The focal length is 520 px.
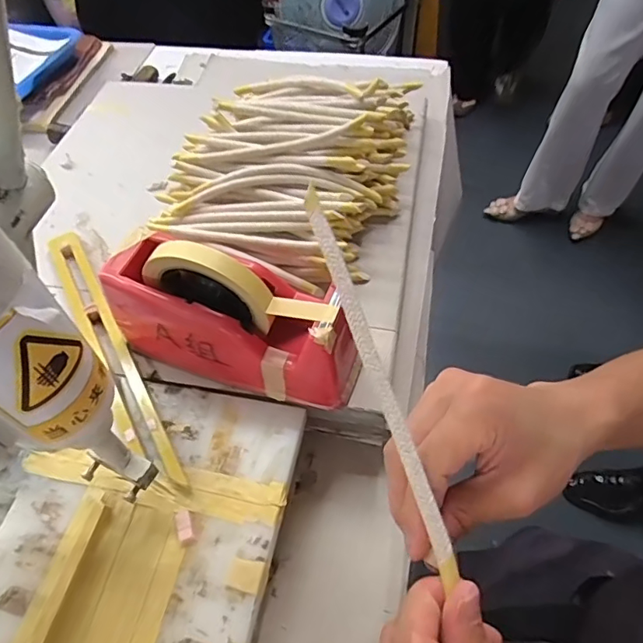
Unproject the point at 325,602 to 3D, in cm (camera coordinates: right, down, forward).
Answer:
(0.3, 21.5, 40.3)

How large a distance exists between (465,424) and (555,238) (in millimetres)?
1439

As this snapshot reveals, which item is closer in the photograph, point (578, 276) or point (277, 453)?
point (277, 453)

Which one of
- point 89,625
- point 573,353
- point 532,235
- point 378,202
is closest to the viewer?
point 89,625

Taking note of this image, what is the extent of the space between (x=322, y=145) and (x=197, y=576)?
14.93 inches

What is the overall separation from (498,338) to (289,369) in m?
1.093

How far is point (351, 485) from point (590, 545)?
0.301 metres

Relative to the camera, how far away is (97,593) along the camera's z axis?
0.352 metres

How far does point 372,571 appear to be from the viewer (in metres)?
0.413

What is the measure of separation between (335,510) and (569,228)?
4.503 feet

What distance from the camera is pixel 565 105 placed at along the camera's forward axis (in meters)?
1.264

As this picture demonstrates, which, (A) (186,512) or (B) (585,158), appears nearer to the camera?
(A) (186,512)

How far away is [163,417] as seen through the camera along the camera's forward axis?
1.395 ft

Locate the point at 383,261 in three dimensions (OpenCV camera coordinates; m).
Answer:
(0.060, -0.058, 0.501)

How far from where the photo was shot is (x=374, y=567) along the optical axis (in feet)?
1.357

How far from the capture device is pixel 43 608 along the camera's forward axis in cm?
34.8

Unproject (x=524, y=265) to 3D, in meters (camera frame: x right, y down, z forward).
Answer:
(0.574, -0.159, 1.472)

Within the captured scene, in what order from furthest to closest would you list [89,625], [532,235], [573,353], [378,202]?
[532,235] → [573,353] → [378,202] → [89,625]

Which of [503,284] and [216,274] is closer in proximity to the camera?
[216,274]

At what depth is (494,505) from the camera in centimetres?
26.4

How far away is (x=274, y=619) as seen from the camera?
1.300ft

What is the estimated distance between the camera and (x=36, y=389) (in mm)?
229
